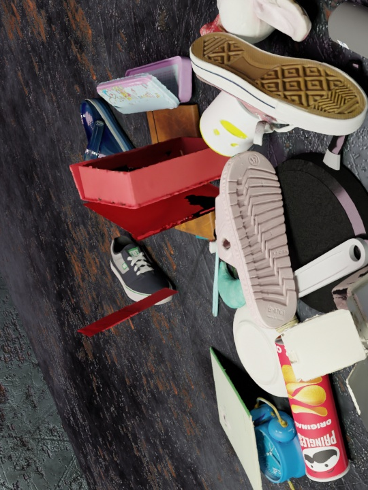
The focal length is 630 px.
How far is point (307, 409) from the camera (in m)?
0.909
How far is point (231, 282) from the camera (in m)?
1.040
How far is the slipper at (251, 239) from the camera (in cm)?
84.2
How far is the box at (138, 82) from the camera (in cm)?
106.1
